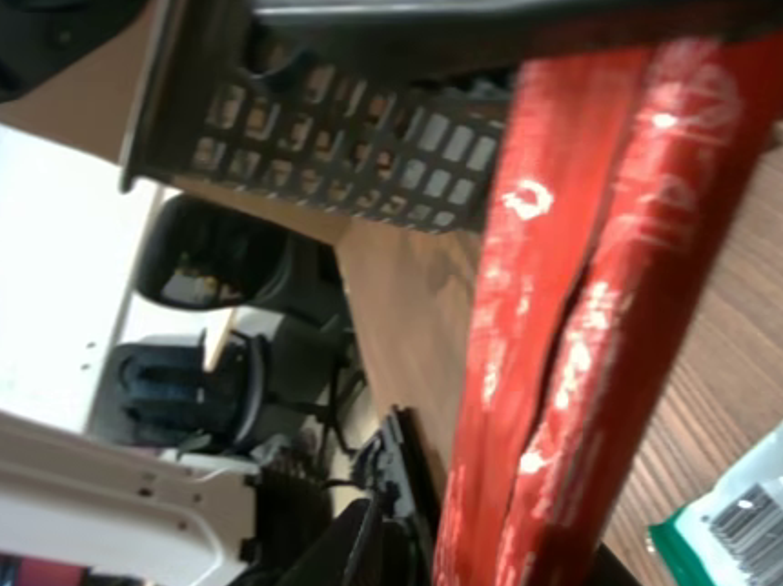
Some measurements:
If the robot pushed the barcode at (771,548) sideways toward the red printed plastic strip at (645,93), would it push to the left or right, as seen by the camera? Answer: left
Turn the image upside down: which of the barcode or the red printed plastic strip would now appear higher? Answer: the barcode
When the wrist drifts left in the image from above the barcode, is it going toward or away from the red printed plastic strip? Answer: toward
